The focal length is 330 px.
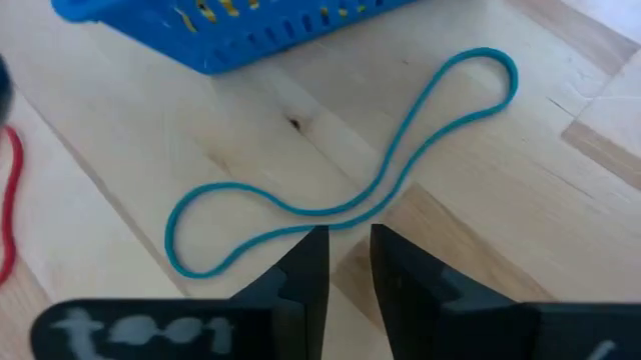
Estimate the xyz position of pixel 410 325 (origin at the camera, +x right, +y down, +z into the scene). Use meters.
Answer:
(0.019, 0.031, 0.071)

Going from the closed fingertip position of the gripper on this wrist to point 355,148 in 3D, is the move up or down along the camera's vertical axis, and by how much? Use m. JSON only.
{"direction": "up", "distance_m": 0.032}

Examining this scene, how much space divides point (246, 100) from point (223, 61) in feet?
0.056

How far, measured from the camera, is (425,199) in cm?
11.4

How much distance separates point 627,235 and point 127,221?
179 mm

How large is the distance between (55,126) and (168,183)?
0.227 feet

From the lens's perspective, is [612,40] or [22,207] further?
[22,207]

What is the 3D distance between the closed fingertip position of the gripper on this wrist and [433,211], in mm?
30

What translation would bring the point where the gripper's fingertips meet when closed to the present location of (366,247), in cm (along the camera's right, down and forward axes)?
(0.5, 0.3, 0.4)

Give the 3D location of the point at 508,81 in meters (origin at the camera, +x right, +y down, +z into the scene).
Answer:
(0.067, -0.037, 0.117)

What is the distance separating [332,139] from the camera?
0.124 metres

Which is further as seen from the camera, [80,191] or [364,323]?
[80,191]

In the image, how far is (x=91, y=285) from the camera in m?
0.129

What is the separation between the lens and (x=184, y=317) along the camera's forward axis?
3.4 centimetres

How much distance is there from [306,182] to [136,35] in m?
0.072

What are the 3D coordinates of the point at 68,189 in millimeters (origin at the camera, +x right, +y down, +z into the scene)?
(-112, 3, 141)

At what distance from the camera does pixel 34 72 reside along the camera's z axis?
0.160 meters

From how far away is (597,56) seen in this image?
113mm

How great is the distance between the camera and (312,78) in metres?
0.131

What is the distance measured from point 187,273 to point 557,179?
0.444 ft

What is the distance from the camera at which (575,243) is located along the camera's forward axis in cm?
10.2

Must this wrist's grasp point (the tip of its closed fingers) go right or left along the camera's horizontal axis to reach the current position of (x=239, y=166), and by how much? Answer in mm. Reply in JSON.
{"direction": "left", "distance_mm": 43}

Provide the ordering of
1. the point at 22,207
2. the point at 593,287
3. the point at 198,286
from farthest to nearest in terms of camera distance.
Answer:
the point at 22,207 → the point at 198,286 → the point at 593,287

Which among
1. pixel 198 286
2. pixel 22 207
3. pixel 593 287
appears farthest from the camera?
pixel 22 207

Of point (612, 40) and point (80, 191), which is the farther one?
point (80, 191)

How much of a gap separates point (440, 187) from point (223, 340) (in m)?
0.095

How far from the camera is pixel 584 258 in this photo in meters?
0.101
